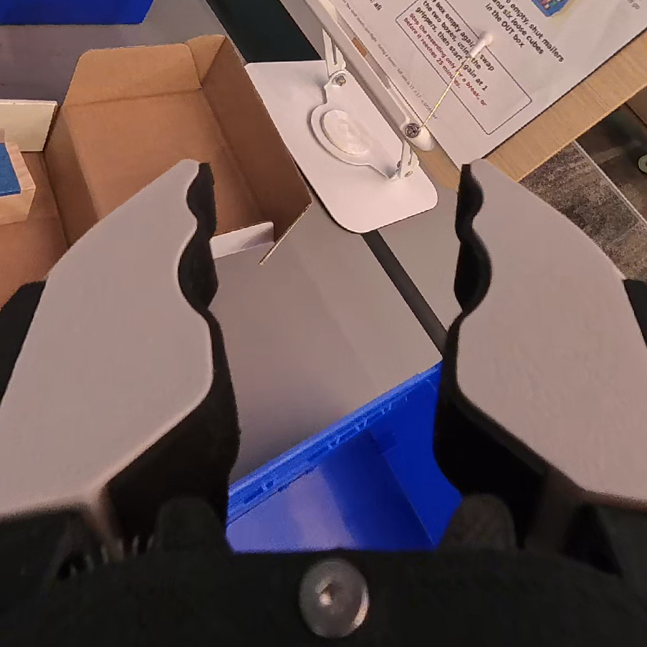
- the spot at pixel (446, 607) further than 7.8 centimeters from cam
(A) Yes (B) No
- B
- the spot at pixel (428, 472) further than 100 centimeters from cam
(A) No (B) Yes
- A
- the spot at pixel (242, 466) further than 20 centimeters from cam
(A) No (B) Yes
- B
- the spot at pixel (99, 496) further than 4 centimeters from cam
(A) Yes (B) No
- A
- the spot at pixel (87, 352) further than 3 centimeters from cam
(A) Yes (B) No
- A
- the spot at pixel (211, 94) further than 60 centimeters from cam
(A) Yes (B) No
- B
